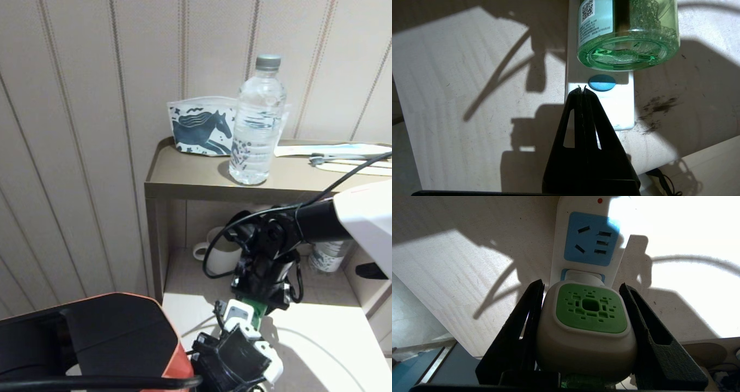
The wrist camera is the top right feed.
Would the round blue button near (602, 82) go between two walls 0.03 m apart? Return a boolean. true
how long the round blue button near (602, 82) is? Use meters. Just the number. 0.023
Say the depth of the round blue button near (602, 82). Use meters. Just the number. 0.144
